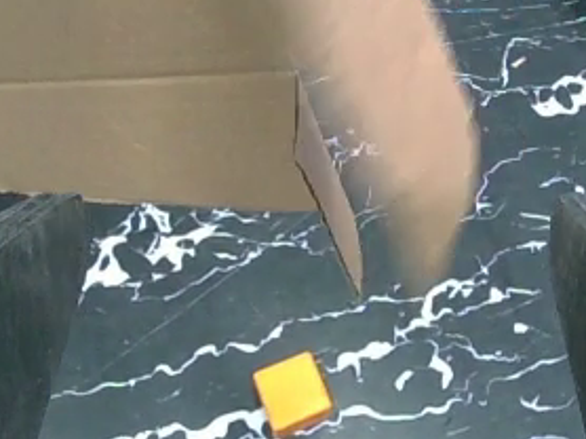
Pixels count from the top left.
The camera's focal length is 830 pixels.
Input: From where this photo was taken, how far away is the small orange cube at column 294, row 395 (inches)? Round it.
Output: 15
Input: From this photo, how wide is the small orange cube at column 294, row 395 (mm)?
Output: 31
